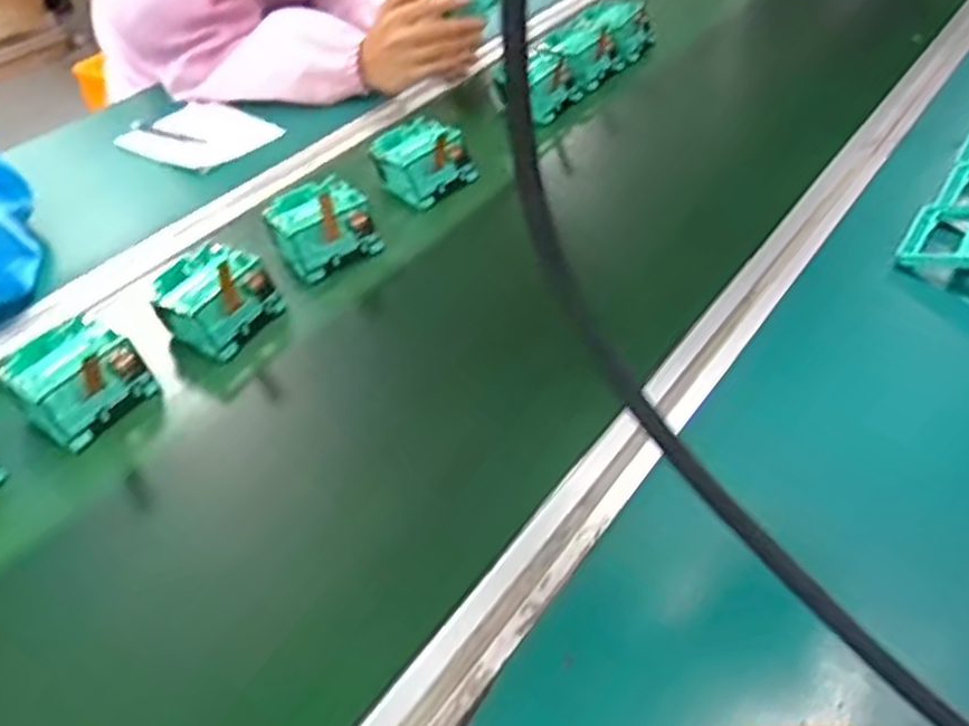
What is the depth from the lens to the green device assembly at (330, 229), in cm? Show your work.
Edges: (274, 244), (367, 199)
Real span across the line of sight: about 8.6 cm
Span in pixels = sqrt((367 - 274)^2 + (244 - 199)^2) = 103 px
Focal length: about 850 px
Distance from the camera = focal length * real span / span in pixels = 850 * 8.6 / 103 = 71.0 cm
